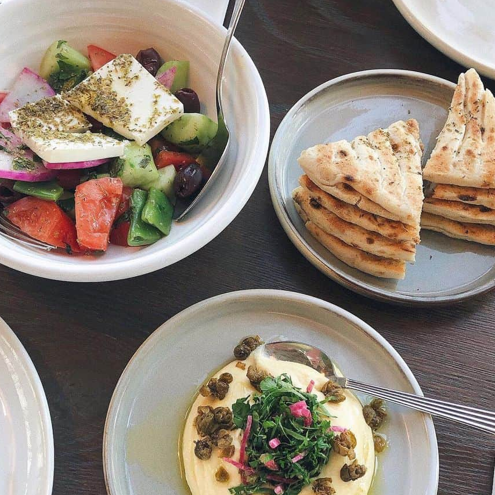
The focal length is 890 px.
In the real world, how long is the tomato chunk at (44, 222)? Tell me briefly.
Answer: around 0.047 m
How wide do my fingers need to spread to hold the cucumber chunk at (191, 132)? Tell me briefly.
Answer: Somewhere near 0.023 m.
How far away does the radish slice at (10, 155) sit from the point where this was shot? Answer in a sentence.
Answer: The depth is 0.477 m.
